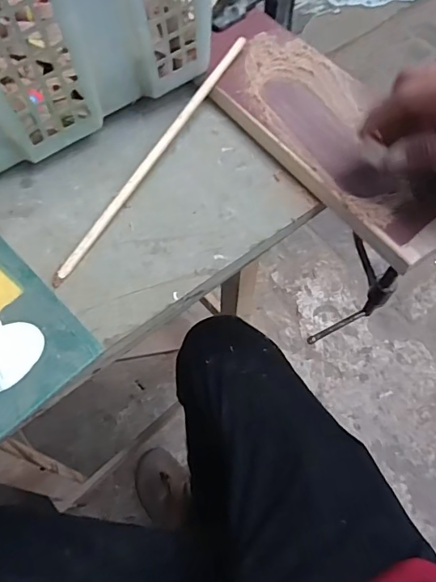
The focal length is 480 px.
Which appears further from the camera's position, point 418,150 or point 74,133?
point 74,133

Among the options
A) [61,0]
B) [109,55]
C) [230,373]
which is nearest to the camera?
[61,0]

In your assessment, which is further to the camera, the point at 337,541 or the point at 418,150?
the point at 337,541

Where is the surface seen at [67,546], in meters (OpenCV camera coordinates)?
(-0.179, 0.304, 0.549)

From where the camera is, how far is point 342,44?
173.3 cm

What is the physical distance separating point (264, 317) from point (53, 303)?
882 millimetres

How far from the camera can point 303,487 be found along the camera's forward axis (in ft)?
1.61

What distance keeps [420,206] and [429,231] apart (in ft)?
0.07

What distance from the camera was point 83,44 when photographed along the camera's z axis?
0.36m

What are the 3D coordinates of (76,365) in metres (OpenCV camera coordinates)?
(-0.099, 0.052, 0.329)

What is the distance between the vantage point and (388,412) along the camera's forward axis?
1095 mm

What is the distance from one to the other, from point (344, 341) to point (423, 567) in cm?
77.4

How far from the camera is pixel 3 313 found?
0.35 m

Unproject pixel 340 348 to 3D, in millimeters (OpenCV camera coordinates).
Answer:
(294, 141, 1169)

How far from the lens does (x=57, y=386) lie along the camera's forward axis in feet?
1.07

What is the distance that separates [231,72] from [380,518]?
449 millimetres

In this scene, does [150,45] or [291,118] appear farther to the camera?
[291,118]

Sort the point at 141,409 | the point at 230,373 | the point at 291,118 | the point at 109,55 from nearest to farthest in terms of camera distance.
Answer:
the point at 109,55 < the point at 291,118 < the point at 230,373 < the point at 141,409

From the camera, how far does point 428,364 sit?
115.0 centimetres

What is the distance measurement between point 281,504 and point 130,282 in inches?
11.35

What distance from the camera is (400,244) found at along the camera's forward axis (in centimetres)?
36.3

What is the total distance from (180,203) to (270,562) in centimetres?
35.0

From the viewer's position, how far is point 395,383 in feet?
3.69
